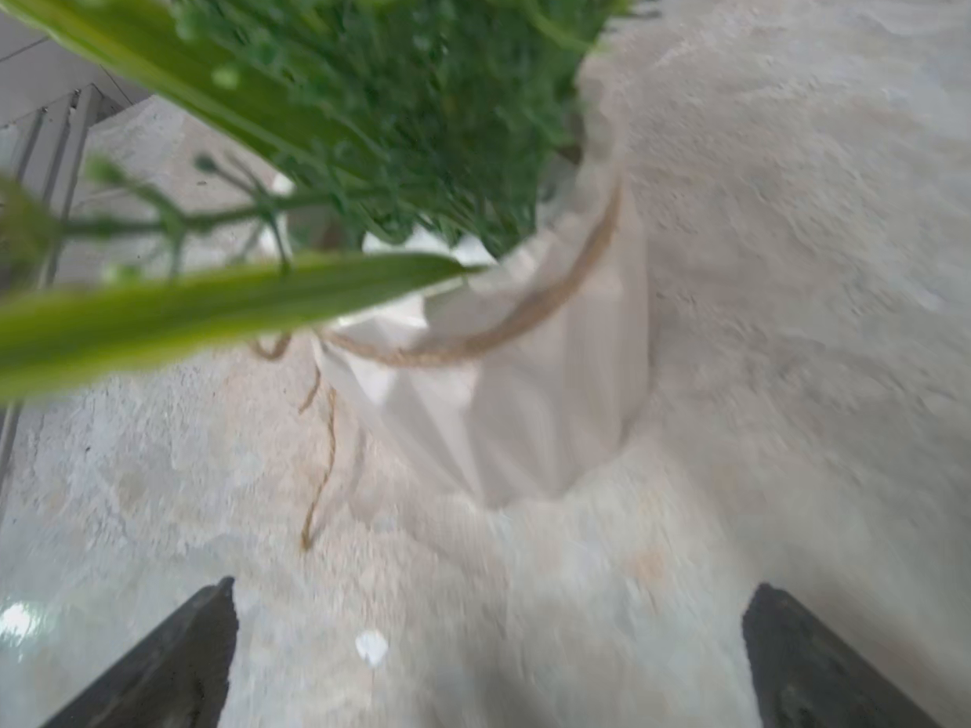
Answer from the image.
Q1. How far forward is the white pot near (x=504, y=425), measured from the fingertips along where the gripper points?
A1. Approx. 1.3 in.

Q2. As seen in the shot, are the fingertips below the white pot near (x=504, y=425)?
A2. Yes.

